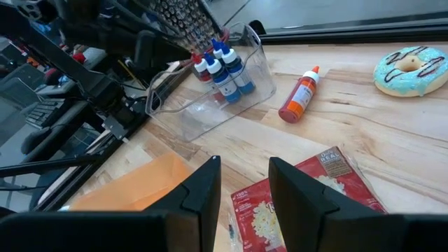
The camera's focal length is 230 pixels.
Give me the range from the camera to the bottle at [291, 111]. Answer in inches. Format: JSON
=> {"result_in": 14}
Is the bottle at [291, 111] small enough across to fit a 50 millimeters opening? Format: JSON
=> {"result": true}
